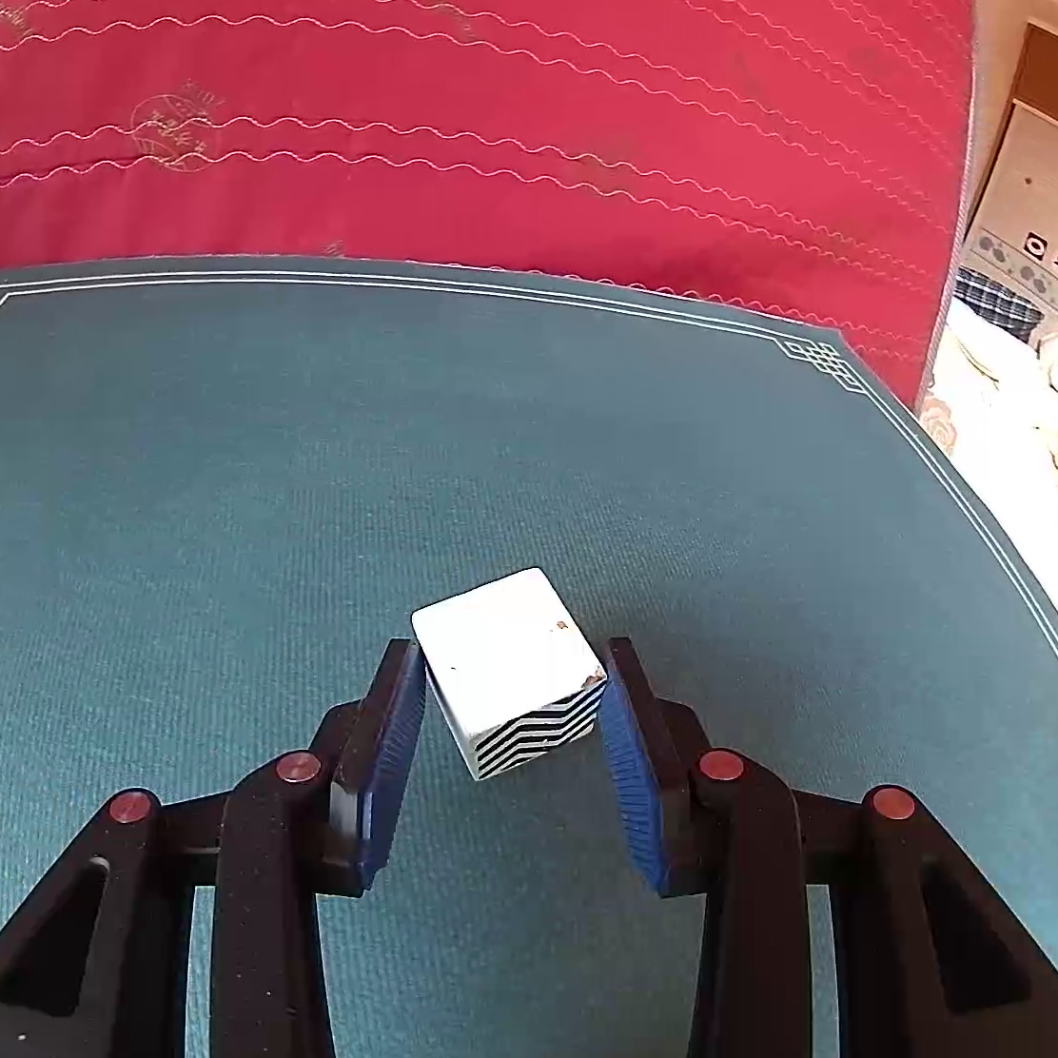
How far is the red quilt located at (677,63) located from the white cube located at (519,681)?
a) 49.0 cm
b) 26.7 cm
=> a
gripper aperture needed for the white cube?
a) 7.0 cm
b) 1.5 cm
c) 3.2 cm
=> c
